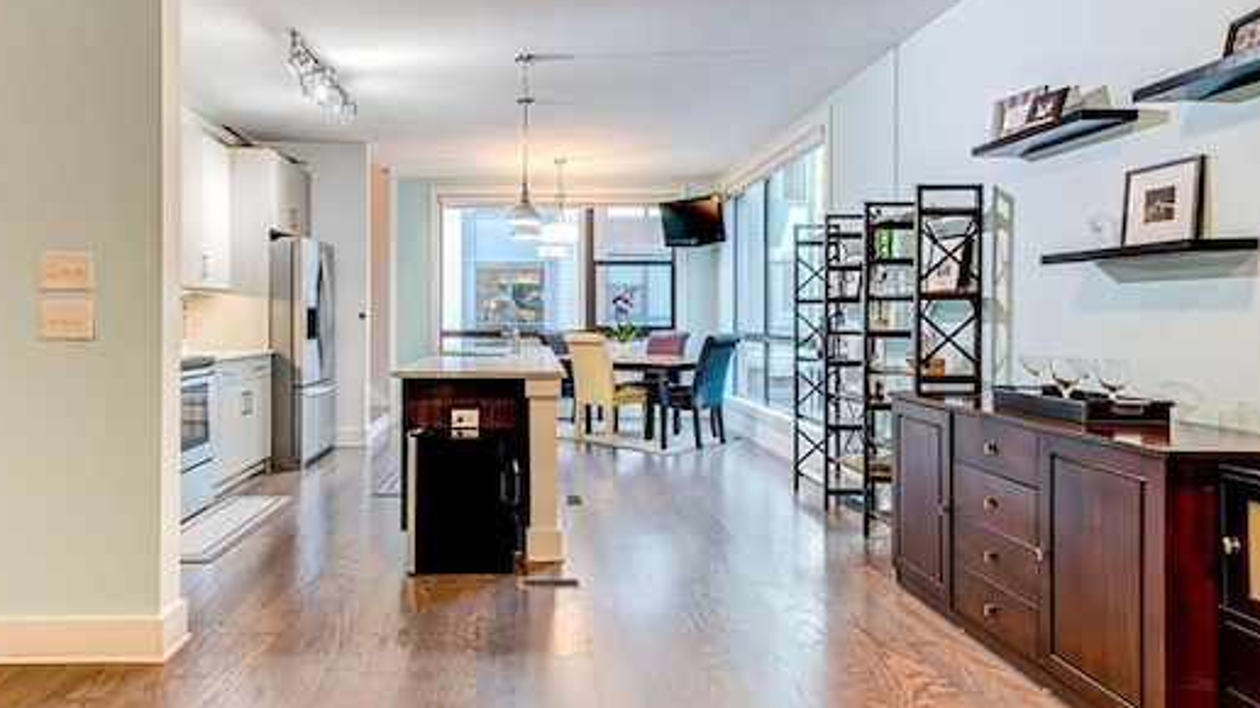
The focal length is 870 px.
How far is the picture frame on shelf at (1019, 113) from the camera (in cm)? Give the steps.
Edge pixels: (990, 138), (1048, 85)
True size ≈ 30.5 cm
Size in the image = √((1048 − 990)² + (138 − 85)²) = 79 px
Depth = focal length × true size / size in the image = 870 × 30.5 / 79 = 335.9 cm
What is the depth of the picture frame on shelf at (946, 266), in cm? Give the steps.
Edge pixels: (959, 235), (959, 293)
True size ≈ 26.6 cm
Size in the image = 293 − 235 = 58 px
Depth = focal length × true size / size in the image = 870 × 26.6 / 58 = 399.0 cm
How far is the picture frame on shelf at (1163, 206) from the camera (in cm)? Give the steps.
Edge pixels: (1164, 162), (1164, 244)
True size ≈ 25.6 cm
Size in the image = 244 − 162 = 82 px
Depth = focal length × true size / size in the image = 870 × 25.6 / 82 = 271.6 cm
